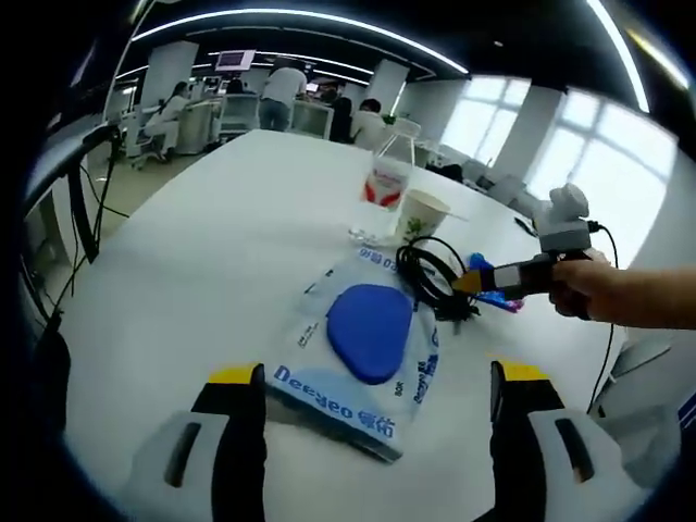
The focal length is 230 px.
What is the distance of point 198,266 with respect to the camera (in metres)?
0.187

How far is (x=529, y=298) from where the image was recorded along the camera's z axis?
0.384m

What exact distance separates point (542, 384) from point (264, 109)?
2834mm

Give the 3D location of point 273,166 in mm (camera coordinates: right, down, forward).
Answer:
(-225, -235, 460)

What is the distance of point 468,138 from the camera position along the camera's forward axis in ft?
10.905

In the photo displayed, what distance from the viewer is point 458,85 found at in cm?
340.6

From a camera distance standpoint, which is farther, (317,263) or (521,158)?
(521,158)

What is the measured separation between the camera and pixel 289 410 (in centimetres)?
12.8

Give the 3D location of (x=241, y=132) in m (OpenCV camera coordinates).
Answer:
(-1.580, -1.677, 2.127)

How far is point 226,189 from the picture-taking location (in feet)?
1.048

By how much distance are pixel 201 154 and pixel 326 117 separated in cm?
172.2

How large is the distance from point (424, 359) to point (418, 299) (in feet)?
0.252

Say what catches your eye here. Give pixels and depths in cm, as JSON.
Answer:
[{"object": "pouch", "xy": [364, 343], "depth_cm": 18.0}, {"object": "bottle", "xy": [386, 179], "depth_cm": 26.0}]

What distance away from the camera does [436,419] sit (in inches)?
6.08

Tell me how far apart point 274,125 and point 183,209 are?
8.230 feet

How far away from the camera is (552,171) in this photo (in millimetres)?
1919

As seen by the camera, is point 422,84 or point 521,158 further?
point 422,84

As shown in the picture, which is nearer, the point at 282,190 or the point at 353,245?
the point at 353,245
